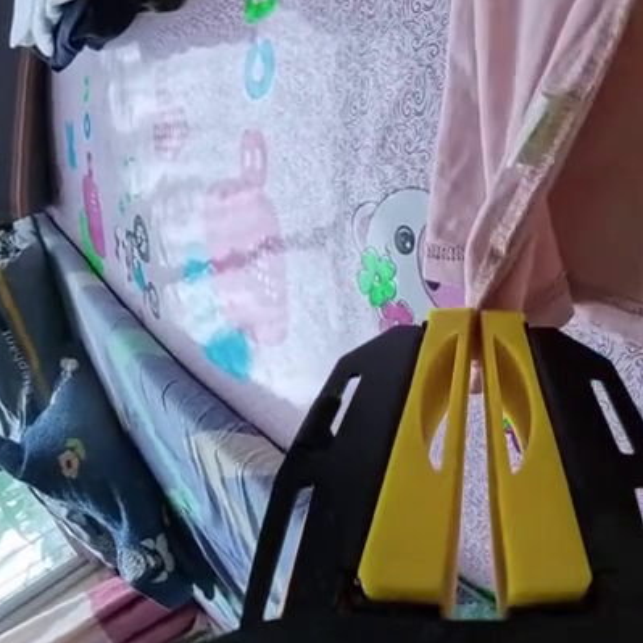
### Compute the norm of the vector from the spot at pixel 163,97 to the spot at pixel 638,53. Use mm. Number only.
400

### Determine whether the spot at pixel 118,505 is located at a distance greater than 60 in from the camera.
nope

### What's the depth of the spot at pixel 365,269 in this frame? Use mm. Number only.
257

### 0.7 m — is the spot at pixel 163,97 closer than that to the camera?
yep

